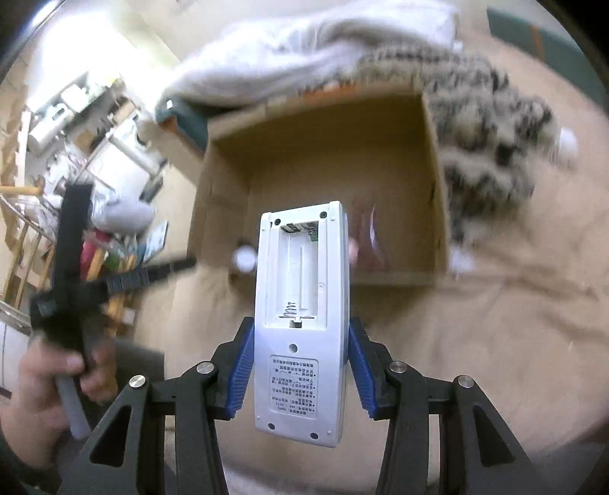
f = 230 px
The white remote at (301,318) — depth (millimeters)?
approximately 106 millimeters

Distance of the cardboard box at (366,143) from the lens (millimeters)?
approximately 273 millimeters

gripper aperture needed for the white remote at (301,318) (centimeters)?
approximately 4.5 centimeters

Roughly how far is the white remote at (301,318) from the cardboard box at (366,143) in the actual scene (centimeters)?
approximately 26.3 centimeters

